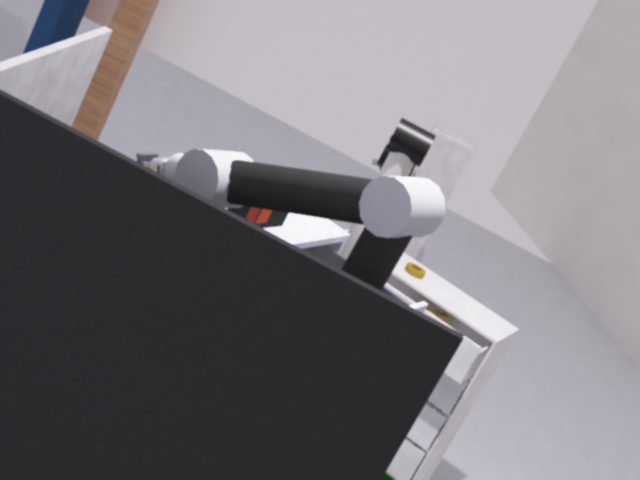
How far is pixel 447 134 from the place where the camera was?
4827 millimetres

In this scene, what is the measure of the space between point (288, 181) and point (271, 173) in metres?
0.035

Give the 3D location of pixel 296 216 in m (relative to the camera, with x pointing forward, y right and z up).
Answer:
(2.617, -0.050, 0.050)

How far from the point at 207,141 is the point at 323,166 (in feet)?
2.624

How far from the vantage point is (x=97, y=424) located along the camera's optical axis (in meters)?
2.024

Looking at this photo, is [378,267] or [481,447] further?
[481,447]

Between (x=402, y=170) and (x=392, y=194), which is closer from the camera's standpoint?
(x=392, y=194)

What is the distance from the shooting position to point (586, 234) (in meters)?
6.866

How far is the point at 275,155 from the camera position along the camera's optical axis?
646.0cm

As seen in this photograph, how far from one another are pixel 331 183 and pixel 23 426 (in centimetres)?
64.8

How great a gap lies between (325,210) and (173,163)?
0.323 m

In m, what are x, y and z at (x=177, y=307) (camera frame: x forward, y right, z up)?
(1.943, -0.223, -0.106)

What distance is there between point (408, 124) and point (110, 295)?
92.2 cm

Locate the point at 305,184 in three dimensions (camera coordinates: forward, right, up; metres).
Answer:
(1.996, -0.023, 0.089)

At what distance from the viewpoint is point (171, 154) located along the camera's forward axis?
5.721 meters

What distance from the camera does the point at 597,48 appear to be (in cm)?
733.7

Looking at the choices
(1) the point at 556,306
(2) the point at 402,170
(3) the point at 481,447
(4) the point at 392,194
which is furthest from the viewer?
(1) the point at 556,306

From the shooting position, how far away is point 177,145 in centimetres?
587.4

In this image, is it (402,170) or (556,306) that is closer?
(402,170)

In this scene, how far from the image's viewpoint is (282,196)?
200.9 centimetres

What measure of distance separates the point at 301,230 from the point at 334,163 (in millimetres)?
4304

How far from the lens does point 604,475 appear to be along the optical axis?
15.591 feet

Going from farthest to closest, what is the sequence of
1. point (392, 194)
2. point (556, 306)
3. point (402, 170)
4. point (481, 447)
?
point (556, 306) → point (481, 447) → point (402, 170) → point (392, 194)
